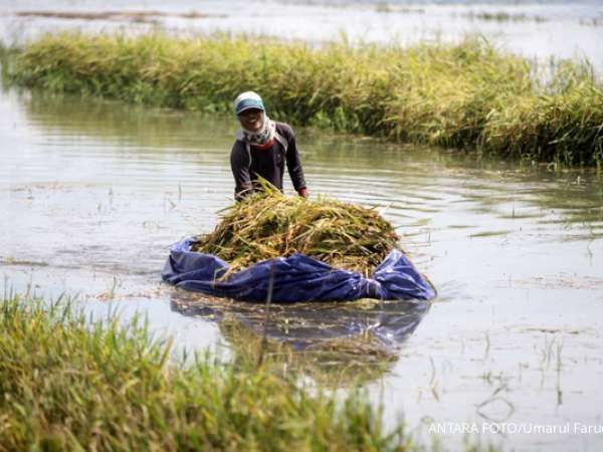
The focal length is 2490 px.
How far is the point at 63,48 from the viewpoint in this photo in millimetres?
44982

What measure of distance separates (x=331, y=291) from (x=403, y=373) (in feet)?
9.24

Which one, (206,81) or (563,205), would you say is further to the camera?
(206,81)

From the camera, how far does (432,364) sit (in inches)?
525

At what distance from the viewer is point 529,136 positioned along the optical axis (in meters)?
28.6

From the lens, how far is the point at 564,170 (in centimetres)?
2723

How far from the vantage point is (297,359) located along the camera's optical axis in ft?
44.3

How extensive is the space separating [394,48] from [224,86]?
8.72ft

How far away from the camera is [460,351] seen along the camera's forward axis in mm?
13879

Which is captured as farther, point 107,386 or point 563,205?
point 563,205

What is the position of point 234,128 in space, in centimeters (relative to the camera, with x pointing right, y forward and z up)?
(-95, 3525, 139)

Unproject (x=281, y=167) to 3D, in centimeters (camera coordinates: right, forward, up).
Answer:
(-14, 1783, 42)

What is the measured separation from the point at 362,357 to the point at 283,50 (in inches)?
968

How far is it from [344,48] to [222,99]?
2.04m

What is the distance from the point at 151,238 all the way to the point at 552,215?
3.90m

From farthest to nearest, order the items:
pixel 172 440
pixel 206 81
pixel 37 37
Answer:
pixel 37 37, pixel 206 81, pixel 172 440

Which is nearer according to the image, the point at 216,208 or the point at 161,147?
the point at 216,208

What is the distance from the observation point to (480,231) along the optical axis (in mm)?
20882

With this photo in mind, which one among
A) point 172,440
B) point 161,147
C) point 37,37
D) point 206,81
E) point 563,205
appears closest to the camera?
point 172,440

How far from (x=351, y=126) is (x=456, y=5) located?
4390 centimetres

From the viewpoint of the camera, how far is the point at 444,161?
94.7 feet

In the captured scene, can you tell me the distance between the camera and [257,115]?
17.0 meters

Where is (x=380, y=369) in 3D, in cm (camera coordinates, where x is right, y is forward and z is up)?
(42, 1317, -76)
